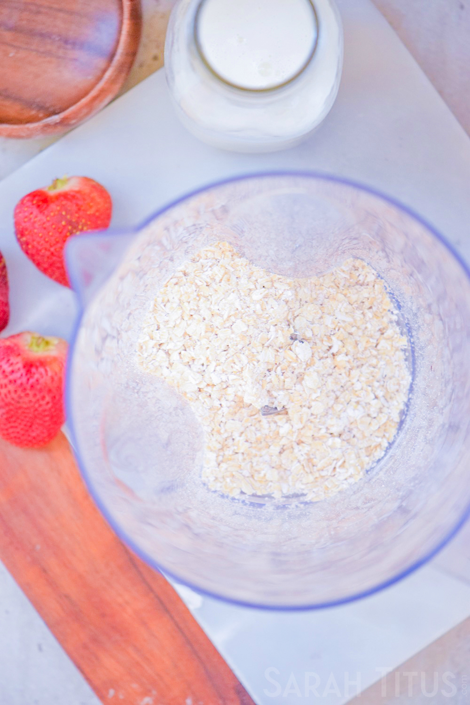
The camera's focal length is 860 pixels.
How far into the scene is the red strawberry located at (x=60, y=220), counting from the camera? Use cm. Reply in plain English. The z-distance from the camera to the red strawberry located at (x=60, y=220) is 34.2 centimeters.
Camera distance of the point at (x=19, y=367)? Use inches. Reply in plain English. The distance from the camera to the point at (x=19, y=367) is 13.5 inches.
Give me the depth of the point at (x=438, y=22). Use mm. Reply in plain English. The camera is separated from the point at (x=438, y=22) by 371 millimeters.
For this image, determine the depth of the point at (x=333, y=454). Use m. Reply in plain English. The distance from the camera to the point at (x=333, y=454) is 0.335 meters.
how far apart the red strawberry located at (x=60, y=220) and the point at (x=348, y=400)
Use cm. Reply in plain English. The estimated distance from the point at (x=348, y=400) to the red strawberry located at (x=60, y=220) is 13.4 centimeters.
